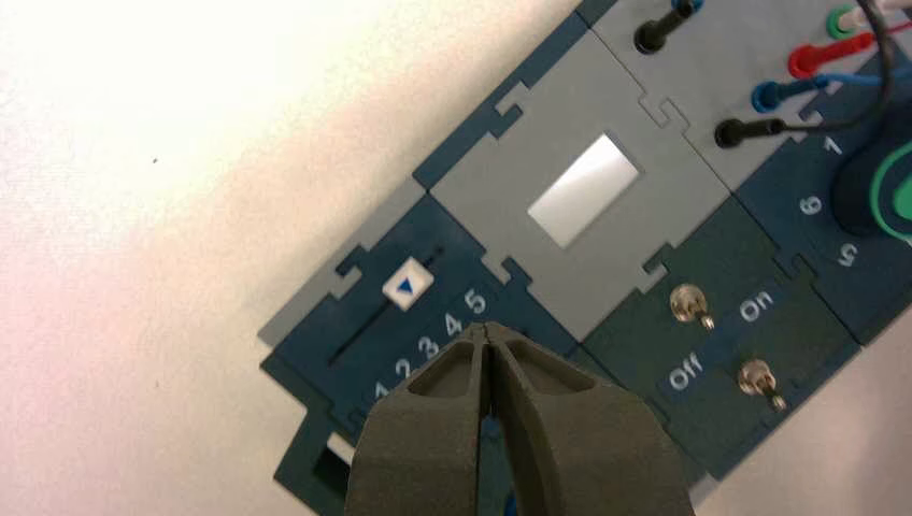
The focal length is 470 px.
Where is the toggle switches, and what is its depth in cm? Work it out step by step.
Pixel: (688, 307)
Edge pixels: (673, 314), (707, 303)
Span in pixels = sqrt((707 - 673)^2 + (314 - 303)^2) = 36 px
Actual span ≈ 1.6 cm
Distance = focal length * actual span / span in pixels = 470 * 1.6 / 36 = 20.9 cm
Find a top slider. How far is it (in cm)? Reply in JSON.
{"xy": [407, 286], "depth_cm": 20.4}
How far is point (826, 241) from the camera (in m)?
0.221
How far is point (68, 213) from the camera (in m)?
0.274
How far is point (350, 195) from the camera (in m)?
0.285
